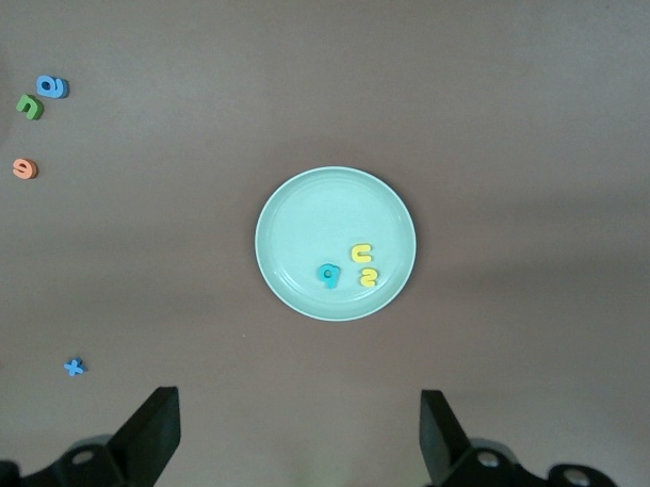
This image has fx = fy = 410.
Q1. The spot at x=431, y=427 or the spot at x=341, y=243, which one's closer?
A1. The spot at x=431, y=427

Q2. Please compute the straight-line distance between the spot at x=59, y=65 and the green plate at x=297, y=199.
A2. 13.1 in

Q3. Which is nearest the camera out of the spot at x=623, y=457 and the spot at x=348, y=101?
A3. The spot at x=348, y=101

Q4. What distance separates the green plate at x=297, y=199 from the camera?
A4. 20.3 in

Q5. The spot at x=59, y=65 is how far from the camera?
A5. 19.9 in

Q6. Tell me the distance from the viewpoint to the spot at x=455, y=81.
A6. 18.3 in

